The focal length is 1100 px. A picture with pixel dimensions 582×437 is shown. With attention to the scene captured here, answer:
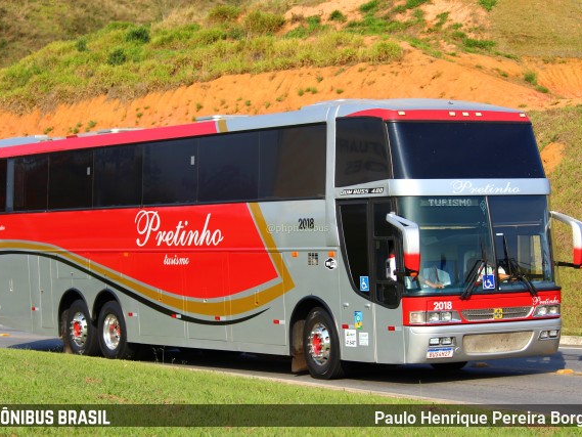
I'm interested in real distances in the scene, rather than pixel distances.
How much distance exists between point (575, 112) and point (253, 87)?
19179 millimetres

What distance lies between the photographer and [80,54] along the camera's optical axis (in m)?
65.6

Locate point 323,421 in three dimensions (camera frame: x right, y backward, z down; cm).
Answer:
(32, -1071, 198)

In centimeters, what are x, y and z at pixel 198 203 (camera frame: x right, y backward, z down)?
(-159, -1893, -27)

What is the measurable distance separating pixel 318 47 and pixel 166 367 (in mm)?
37195

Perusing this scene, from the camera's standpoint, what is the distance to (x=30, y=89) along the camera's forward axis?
6273cm

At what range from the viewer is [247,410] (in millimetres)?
11278

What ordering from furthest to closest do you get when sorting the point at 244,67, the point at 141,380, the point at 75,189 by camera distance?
the point at 244,67 > the point at 75,189 > the point at 141,380

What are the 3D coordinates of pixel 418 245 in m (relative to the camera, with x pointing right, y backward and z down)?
(1.67, -14.32, 0.35)

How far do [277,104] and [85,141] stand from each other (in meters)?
28.4

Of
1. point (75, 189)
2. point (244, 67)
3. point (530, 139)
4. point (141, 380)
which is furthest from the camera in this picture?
point (244, 67)

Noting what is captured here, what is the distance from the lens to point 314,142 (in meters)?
16.7

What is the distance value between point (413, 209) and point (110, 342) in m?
8.52

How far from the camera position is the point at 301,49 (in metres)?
53.2

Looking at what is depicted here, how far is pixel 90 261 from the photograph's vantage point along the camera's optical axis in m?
21.4

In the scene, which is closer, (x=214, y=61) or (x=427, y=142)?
(x=427, y=142)

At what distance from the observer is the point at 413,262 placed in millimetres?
14341

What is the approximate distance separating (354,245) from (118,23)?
62.2 metres

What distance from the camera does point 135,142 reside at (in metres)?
20.5

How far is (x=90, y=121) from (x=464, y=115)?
43.8m

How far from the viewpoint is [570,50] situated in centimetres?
5136

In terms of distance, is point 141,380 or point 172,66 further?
point 172,66

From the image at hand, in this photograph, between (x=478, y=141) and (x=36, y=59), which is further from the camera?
(x=36, y=59)
